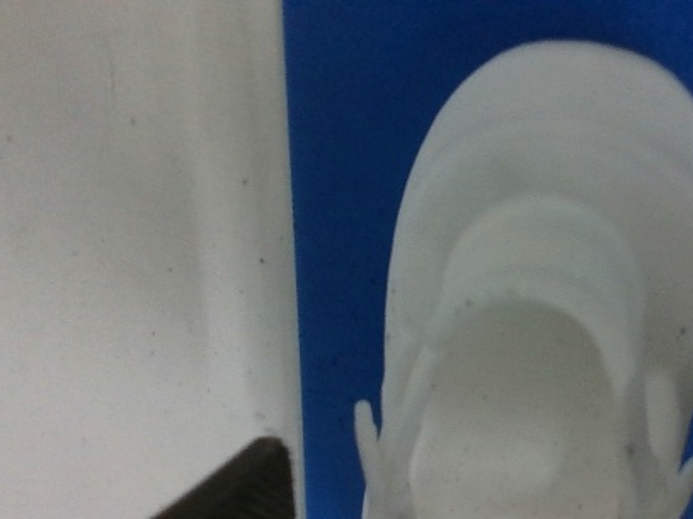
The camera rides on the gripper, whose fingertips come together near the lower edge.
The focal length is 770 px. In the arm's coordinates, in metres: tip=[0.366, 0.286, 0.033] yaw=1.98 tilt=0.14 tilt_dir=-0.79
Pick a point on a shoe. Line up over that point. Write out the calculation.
Shoe: pixel (545, 324)
Going straight down, the gripper lands at: (517, 461)
Gap right in the picture ≈ 0.004 m
Gap up in the picture ≈ 0.026 m
Picture right, in the arm's axes = (cos(yaw), sin(yaw)) = (cos(1.98), sin(1.98)) = (-0.398, 0.917)
Picture up, in the arm's axes = (-sin(yaw), cos(yaw)) = (-0.917, -0.398)
Move = gap right × picture right + gap up × picture up = 0.004 × (-0.398, 0.917) + 0.026 × (-0.917, -0.398) = (-0.025, -0.007) m
Goal = tip + move = (0.366, 0.286) + (-0.025, -0.007) = (0.341, 0.279) m
Distance to move = √((-0.025)² + (-0.007)²) = 0.026 m
Lined up already (within 0.02 m)? 0.026 ≥ 0.02, so no
